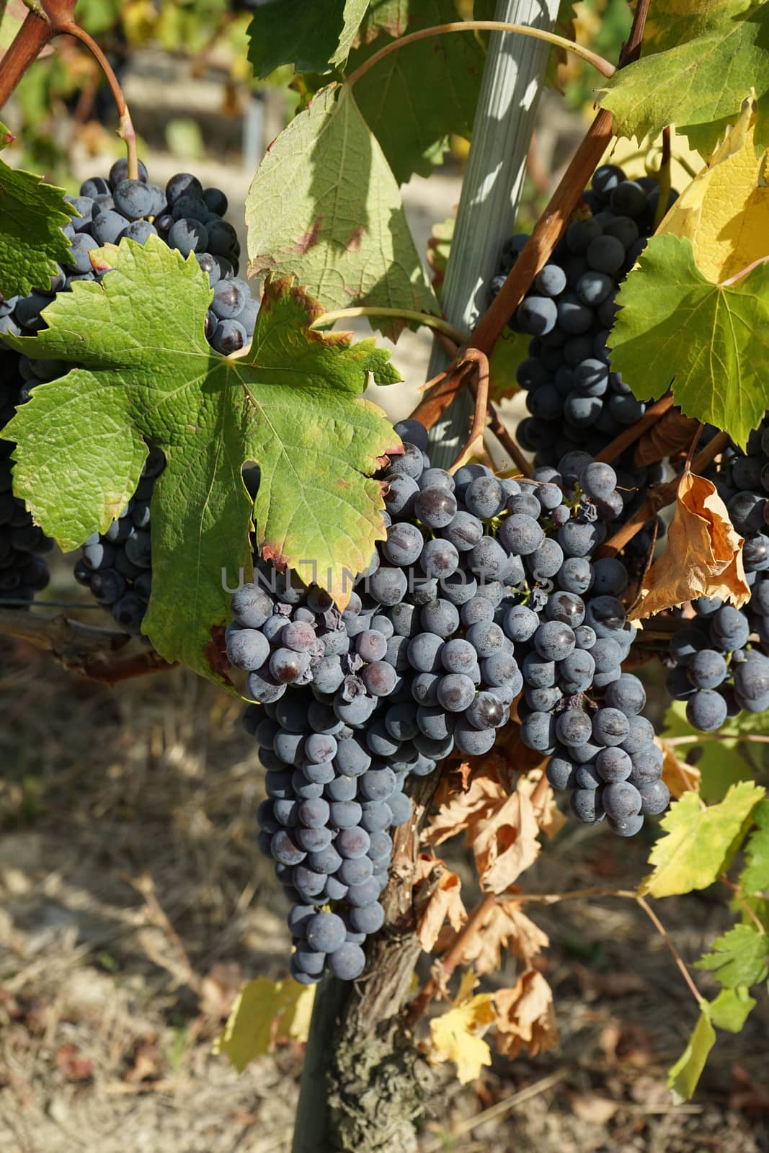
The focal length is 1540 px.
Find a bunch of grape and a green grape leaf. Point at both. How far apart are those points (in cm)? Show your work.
Bunch of grape: pixel (420, 666), depth ~ 57.6 cm
Green grape leaf: pixel (336, 213), depth ~ 63.5 cm
Gap in the image plane ~ 18.7 cm
Depth gap = 63.5 - 57.6 = 5.9 cm
Straight-line distance = sqrt(gap in the image plane**2 + depth gap**2) = sqrt(18.7**2 + 5.9**2) = 19.6 cm
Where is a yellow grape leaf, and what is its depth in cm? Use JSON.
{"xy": [695, 553], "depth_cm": 57.0}
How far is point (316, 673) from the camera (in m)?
0.568
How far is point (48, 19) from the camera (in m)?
0.626
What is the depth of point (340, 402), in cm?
56.3
